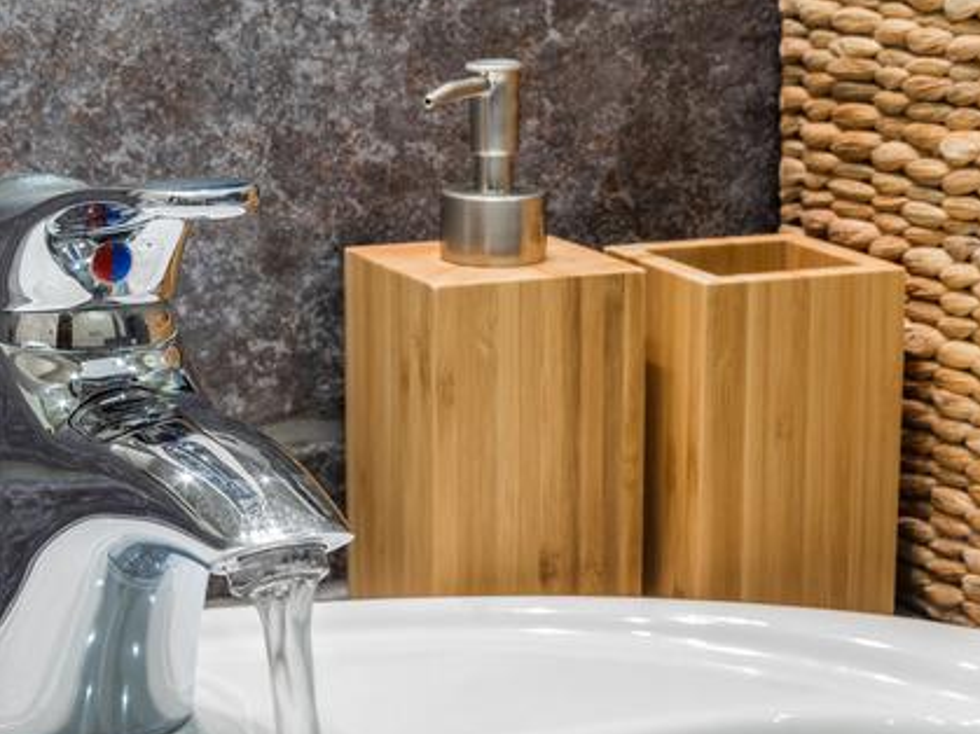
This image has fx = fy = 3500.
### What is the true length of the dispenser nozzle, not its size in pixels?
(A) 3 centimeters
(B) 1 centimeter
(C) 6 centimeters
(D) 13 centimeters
C

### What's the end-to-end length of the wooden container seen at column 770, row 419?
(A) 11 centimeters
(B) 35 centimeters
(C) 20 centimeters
A

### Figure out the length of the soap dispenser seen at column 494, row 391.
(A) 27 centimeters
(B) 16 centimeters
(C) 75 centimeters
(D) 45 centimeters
B

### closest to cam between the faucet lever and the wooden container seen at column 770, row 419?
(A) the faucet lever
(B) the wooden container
A

